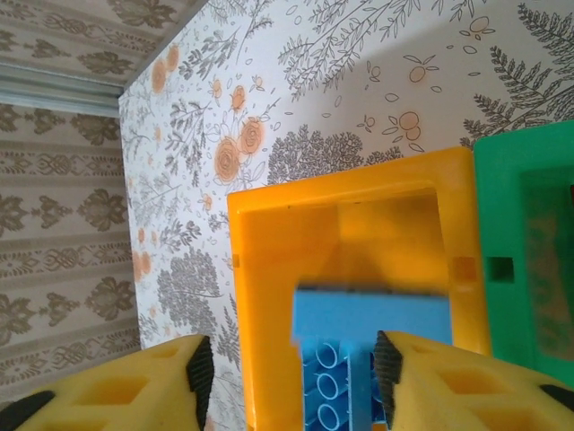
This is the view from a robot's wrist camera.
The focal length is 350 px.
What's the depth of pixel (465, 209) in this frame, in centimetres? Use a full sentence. From where the picture was taken, pixel (465, 209) is about 9.7 cm away.
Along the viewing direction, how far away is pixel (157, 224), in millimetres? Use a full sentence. The estimated depth of pixel (157, 224) from the camera is 445 mm.
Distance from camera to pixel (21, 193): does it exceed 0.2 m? Yes.
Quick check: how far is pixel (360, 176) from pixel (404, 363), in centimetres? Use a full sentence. The distance separating pixel (360, 176) and pixel (404, 363) is roughly 6.6 cm.
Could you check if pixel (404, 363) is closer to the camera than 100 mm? Yes.
